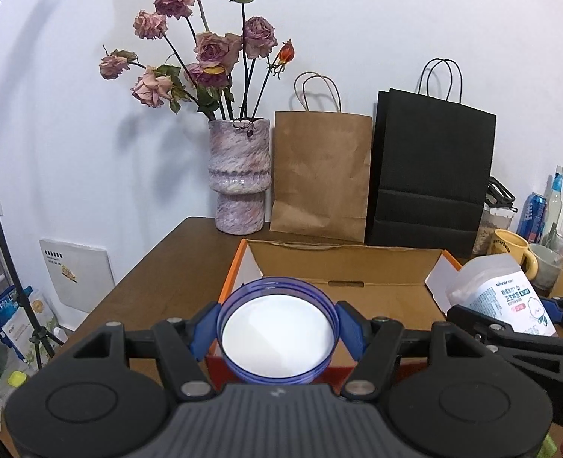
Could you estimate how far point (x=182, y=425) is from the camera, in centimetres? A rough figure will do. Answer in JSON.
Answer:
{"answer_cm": 4}
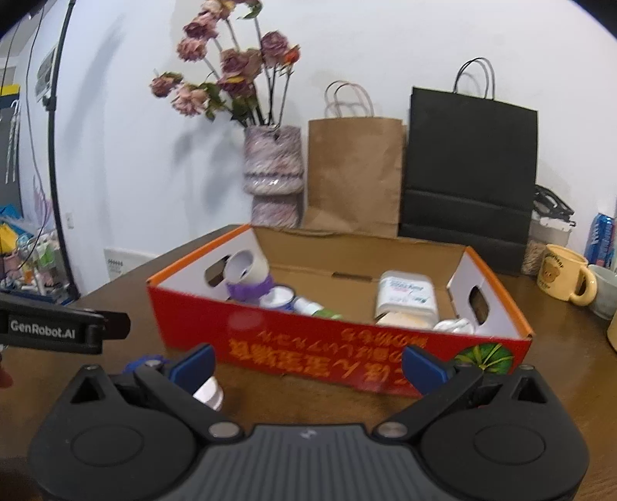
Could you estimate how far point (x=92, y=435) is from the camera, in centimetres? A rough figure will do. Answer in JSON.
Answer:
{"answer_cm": 4}
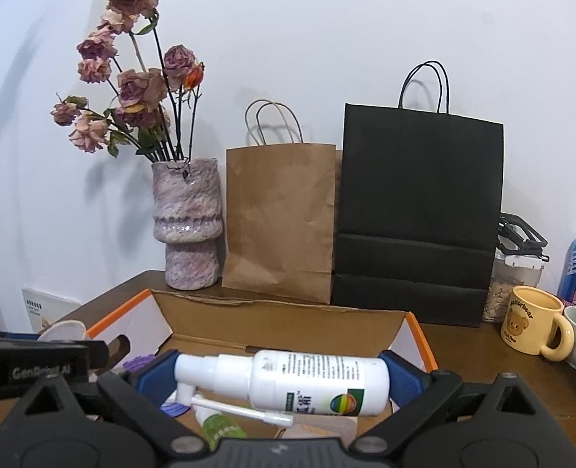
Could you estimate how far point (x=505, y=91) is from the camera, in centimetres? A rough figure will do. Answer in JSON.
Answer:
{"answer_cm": 46}
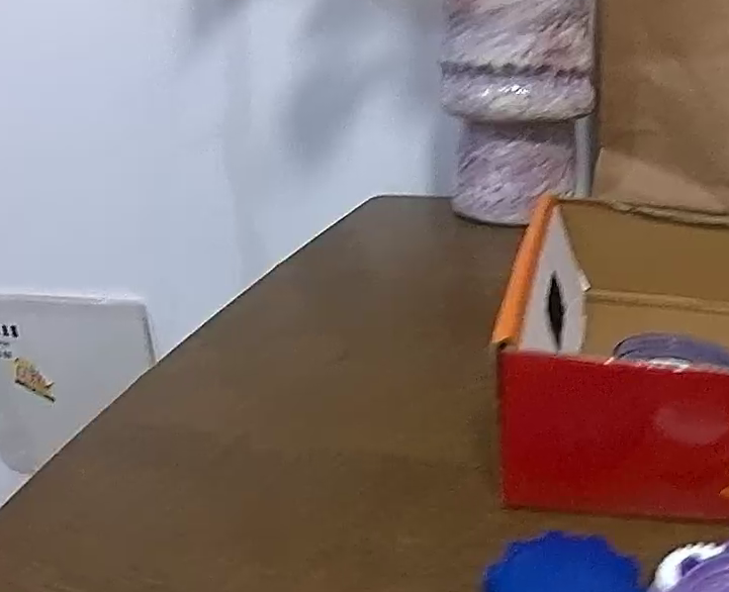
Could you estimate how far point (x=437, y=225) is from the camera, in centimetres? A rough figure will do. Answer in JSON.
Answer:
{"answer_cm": 67}
